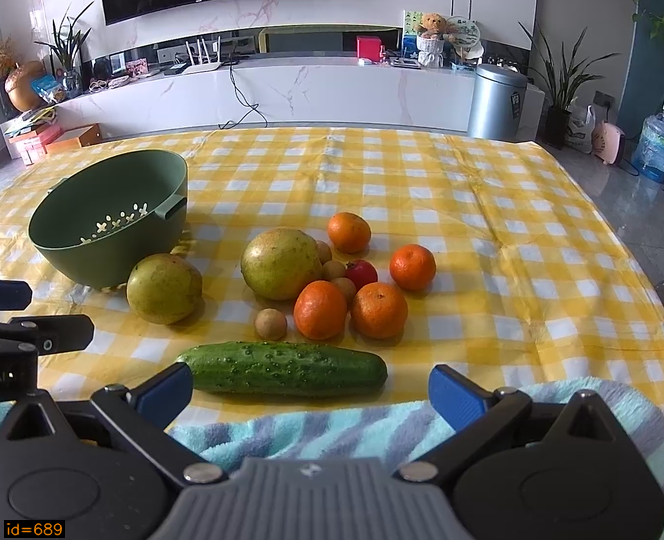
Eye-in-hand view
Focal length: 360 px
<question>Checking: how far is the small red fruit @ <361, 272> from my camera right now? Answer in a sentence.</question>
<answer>The small red fruit @ <361, 272> has a depth from the camera of 328 mm.</answer>
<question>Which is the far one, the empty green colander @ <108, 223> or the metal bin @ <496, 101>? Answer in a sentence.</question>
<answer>Seen from the camera, of the empty green colander @ <108, 223> and the metal bin @ <496, 101> the further one is the metal bin.</answer>
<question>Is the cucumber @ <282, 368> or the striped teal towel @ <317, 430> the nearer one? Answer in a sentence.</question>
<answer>The cucumber @ <282, 368> and the striped teal towel @ <317, 430> differ in depth, and the closer of them is the striped teal towel.</answer>
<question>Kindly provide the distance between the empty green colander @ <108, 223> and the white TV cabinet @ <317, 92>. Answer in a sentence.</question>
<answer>distance from the empty green colander @ <108, 223> to the white TV cabinet @ <317, 92> is roughly 1484 mm</answer>
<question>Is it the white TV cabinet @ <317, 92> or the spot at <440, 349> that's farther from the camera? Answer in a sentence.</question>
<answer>Between the spot at <440, 349> and the white TV cabinet @ <317, 92>, the one that lies farther from the camera is the white TV cabinet @ <317, 92>.</answer>
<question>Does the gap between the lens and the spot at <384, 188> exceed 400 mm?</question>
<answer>yes</answer>
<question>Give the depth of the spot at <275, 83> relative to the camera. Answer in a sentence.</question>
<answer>The camera is separated from the spot at <275, 83> by 1623 mm.</answer>
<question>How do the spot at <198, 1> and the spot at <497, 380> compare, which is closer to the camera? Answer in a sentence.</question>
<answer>Out of the spot at <198, 1> and the spot at <497, 380>, closest to the camera is the spot at <497, 380>.</answer>
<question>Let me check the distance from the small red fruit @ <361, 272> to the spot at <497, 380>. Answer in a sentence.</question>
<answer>The segment joining the small red fruit @ <361, 272> and the spot at <497, 380> has a length of 151 mm.</answer>
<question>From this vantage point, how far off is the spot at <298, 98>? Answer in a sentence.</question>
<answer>The scene depth at the spot at <298, 98> is 1672 mm.</answer>
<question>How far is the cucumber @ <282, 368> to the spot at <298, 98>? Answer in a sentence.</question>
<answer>Going straight from the cucumber @ <282, 368> to the spot at <298, 98> covers 1700 mm.</answer>
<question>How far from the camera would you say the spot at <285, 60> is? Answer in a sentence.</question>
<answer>The distance between the camera and the spot at <285, 60> comes out to 1657 mm.</answer>
